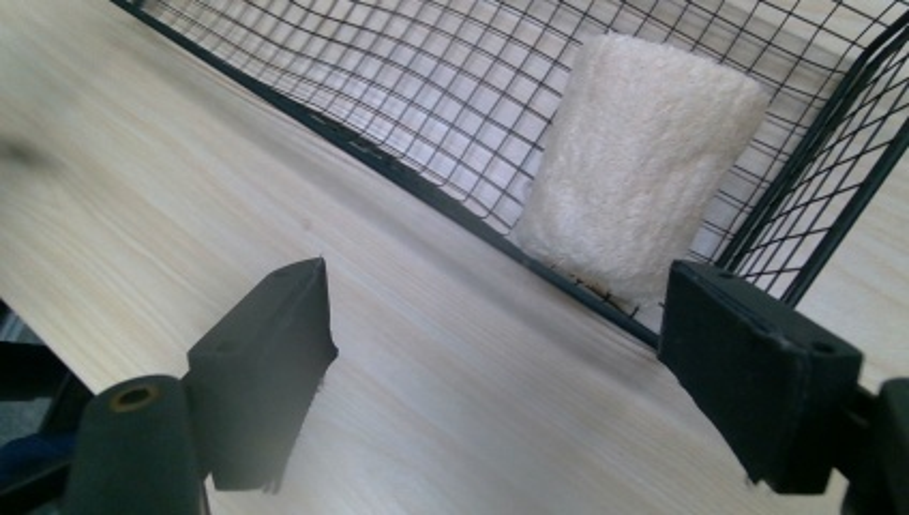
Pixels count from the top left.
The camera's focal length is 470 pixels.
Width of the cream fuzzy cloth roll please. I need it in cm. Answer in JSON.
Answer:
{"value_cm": 5.6}
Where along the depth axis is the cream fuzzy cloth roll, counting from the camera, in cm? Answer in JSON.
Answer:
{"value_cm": 14.0}
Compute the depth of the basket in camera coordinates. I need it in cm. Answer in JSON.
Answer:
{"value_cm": 23.8}
